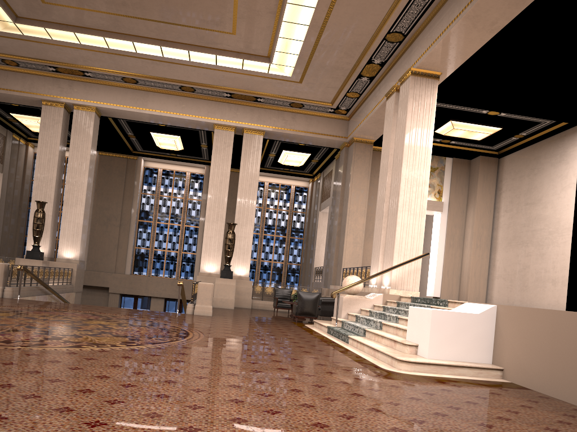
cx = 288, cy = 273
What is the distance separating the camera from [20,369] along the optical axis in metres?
4.27

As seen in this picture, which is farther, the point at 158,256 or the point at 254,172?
the point at 158,256

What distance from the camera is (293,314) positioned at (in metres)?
13.3

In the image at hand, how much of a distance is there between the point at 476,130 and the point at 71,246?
13.7 metres

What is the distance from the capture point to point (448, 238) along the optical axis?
61.2ft

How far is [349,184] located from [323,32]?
5.99m

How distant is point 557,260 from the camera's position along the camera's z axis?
47.8 feet

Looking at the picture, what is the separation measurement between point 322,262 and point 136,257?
29.8ft

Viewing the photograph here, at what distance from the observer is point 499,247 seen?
58.0 feet

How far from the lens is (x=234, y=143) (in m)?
19.8

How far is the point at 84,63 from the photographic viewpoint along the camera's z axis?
15755 millimetres

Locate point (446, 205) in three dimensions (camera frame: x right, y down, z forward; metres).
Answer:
(5.96, -2.54, 18.71)

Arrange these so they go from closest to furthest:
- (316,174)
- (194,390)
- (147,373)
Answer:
(194,390)
(147,373)
(316,174)

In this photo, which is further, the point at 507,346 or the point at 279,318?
the point at 279,318

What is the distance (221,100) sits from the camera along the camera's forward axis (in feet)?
57.1

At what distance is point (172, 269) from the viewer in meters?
24.5

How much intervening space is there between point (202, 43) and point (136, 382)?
39.9 feet

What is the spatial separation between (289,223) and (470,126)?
1154 cm

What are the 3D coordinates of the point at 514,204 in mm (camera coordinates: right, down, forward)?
(7753, -2349, 17014)

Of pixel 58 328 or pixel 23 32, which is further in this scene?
pixel 23 32

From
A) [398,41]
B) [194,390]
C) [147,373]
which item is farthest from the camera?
[398,41]

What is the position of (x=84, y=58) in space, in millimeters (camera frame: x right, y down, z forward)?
(-6288, -6638, 15324)

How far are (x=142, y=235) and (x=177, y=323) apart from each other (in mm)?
15840
